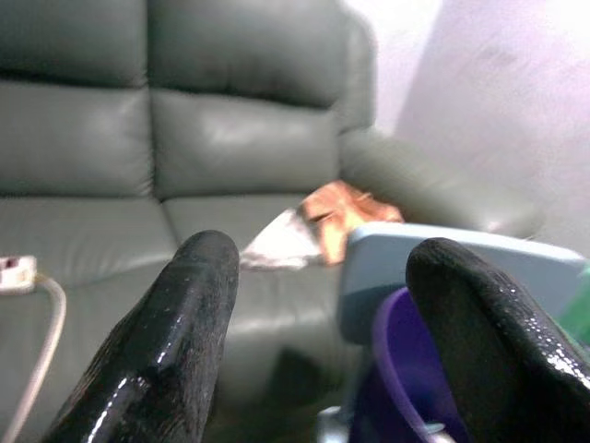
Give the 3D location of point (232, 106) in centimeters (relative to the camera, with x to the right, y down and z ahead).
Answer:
(-16.9, -29.5, 96.7)

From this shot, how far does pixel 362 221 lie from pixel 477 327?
0.866 m

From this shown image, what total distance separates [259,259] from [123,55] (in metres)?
0.560

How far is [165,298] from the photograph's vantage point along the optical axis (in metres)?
0.065

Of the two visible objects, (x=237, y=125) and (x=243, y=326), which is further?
(x=237, y=125)

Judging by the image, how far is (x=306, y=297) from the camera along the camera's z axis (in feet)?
2.140

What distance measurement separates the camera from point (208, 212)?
33.94 inches

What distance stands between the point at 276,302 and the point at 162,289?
22.49 inches

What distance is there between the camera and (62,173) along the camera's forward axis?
0.816m

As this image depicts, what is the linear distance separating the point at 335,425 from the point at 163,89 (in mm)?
815

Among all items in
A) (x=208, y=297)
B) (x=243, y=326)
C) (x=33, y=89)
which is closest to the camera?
(x=208, y=297)

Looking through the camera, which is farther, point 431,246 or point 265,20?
point 265,20

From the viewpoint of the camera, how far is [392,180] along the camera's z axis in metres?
1.010

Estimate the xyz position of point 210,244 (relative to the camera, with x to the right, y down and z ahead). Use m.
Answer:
(-0.021, 0.006, 0.089)

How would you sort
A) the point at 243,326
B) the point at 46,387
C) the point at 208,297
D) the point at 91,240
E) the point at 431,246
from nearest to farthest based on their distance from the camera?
the point at 208,297 → the point at 431,246 → the point at 46,387 → the point at 243,326 → the point at 91,240

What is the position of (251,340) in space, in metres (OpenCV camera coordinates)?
(-0.071, 0.180, 0.563)

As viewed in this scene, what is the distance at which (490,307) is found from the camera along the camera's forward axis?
6.6 centimetres

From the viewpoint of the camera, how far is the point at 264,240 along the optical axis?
0.787 m

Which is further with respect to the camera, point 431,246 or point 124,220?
point 124,220

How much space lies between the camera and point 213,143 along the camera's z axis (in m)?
0.922

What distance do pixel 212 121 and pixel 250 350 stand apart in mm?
594

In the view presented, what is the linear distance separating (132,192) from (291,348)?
0.545m

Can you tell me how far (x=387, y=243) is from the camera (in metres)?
0.486
